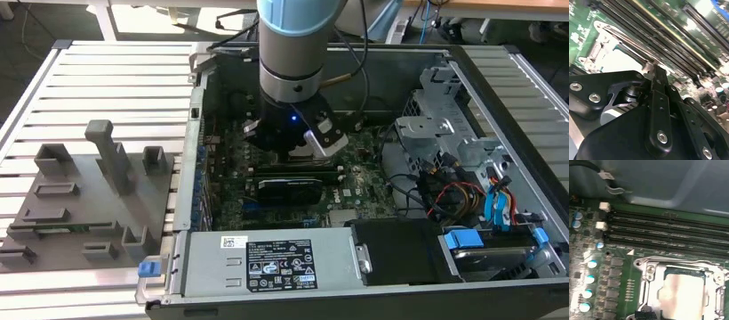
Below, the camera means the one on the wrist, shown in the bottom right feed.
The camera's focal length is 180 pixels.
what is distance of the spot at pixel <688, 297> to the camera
0.171 m
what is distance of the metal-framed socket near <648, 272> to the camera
0.175 m
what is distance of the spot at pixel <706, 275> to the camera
0.180 m
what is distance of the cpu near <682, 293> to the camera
0.171 m
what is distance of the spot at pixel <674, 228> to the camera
0.193 m
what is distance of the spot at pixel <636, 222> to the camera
0.190 m
